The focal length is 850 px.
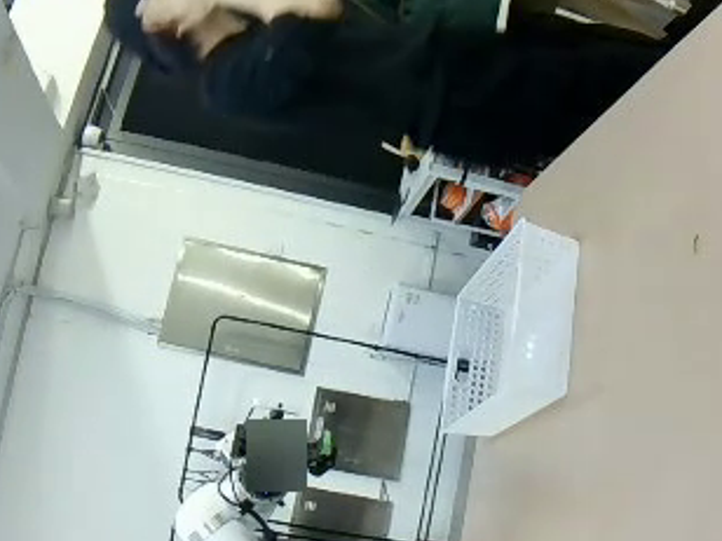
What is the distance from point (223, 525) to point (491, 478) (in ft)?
1.36

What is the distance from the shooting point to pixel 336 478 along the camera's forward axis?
4.00 meters

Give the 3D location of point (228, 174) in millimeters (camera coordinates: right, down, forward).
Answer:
(-663, -484, 4218)

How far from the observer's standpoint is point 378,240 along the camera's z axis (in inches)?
167.23

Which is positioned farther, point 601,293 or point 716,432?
point 601,293

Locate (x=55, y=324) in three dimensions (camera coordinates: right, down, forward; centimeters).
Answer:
(-149.9, 23.4, 399.0)

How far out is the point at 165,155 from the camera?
4179 millimetres

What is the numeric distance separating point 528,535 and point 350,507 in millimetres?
3211

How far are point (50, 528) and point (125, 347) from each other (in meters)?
0.95

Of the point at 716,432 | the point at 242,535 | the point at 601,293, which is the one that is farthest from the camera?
the point at 242,535

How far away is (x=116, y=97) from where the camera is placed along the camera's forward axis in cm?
419.7

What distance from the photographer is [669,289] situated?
27.84 inches

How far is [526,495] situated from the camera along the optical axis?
943 millimetres

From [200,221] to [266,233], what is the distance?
33.1 centimetres

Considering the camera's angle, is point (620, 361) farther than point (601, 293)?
No

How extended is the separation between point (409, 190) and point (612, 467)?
9.149 feet

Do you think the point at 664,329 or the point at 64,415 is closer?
the point at 664,329

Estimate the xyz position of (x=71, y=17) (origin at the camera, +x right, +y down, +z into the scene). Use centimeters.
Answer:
(-140.2, -123.5, 384.8)

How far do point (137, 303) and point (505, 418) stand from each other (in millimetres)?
3290

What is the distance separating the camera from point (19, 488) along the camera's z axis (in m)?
3.83

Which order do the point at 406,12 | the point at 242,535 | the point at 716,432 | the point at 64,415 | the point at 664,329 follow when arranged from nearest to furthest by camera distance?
the point at 716,432 < the point at 664,329 < the point at 242,535 < the point at 406,12 < the point at 64,415

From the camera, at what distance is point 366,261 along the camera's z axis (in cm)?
422.0

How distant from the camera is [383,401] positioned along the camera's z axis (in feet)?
13.43
